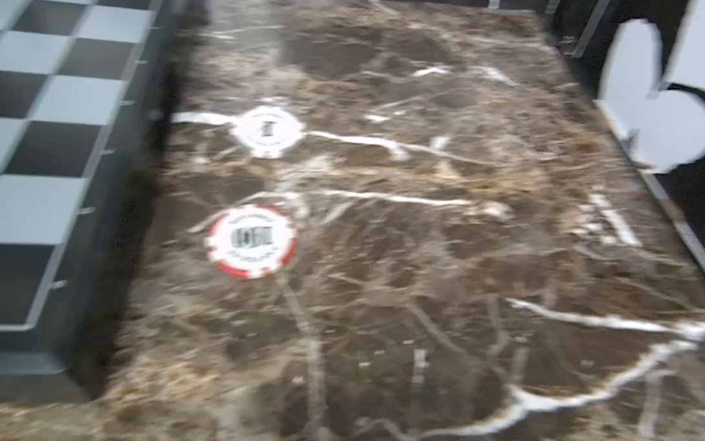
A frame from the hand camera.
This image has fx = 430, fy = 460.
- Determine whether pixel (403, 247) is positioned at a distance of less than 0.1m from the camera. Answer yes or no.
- No
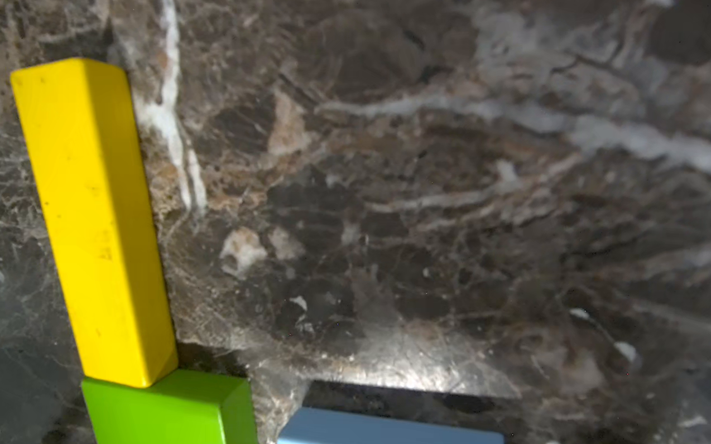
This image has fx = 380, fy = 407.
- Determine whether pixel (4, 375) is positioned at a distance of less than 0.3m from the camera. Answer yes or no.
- Yes
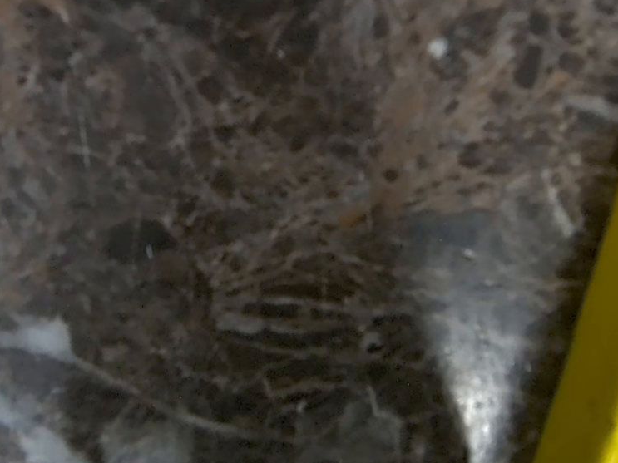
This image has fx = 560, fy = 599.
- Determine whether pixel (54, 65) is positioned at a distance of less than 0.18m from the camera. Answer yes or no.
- Yes
